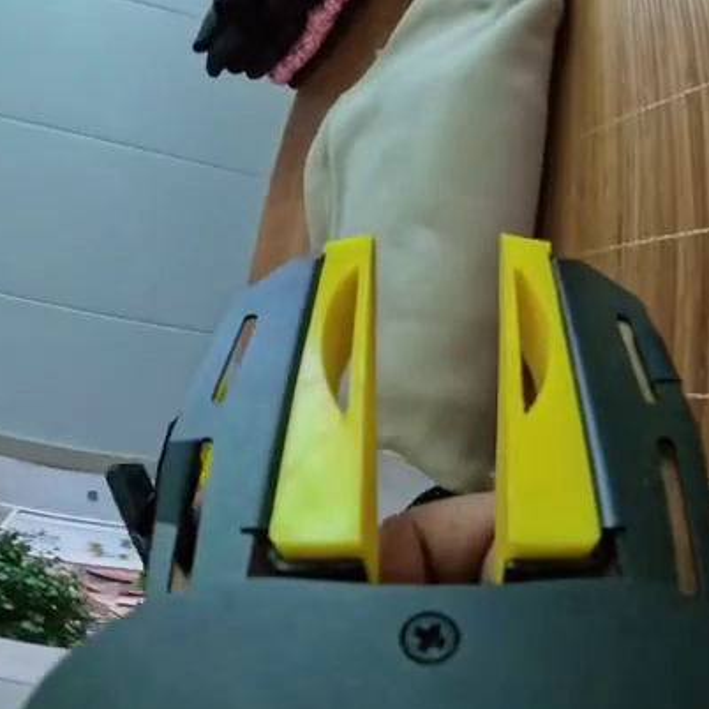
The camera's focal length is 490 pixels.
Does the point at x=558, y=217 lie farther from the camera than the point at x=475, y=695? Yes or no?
Yes.
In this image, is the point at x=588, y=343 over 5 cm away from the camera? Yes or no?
Yes.
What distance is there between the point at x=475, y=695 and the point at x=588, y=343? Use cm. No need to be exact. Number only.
6
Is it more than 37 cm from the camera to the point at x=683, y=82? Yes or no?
No.
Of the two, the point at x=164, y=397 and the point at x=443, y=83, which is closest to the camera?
point at x=443, y=83
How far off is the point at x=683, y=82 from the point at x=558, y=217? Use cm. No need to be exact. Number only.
9
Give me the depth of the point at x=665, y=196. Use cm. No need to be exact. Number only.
16
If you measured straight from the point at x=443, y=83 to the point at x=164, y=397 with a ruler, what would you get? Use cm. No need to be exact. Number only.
134
